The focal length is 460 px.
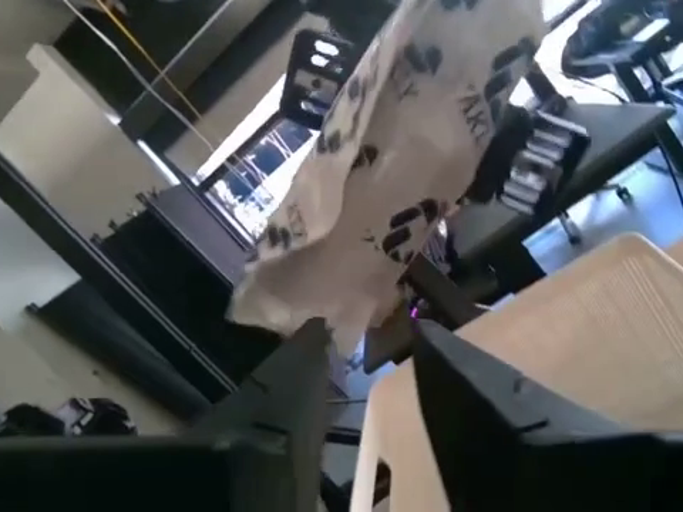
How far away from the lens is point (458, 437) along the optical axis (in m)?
0.08

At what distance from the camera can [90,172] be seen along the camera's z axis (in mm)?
3397

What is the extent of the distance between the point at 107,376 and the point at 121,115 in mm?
1950

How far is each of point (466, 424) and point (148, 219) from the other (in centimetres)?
302.8

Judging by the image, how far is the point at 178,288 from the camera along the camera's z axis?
289.5 centimetres

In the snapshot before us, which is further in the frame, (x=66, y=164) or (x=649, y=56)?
(x=66, y=164)

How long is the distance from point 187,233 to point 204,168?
96.3 centimetres

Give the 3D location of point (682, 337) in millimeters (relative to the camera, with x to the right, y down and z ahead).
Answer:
(390, 94, 530)

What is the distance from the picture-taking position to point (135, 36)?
3.37 m

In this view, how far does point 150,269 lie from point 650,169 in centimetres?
304.2

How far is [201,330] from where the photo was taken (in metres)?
2.94

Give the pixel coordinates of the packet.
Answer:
(396,158)

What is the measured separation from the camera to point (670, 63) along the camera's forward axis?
301.0cm

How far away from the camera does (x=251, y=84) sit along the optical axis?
3543 millimetres

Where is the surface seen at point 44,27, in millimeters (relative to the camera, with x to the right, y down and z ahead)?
(-2100, -1614, 3183)

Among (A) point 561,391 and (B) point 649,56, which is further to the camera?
(B) point 649,56

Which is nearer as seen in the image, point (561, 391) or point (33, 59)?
point (561, 391)

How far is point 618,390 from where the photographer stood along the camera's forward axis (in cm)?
57.6
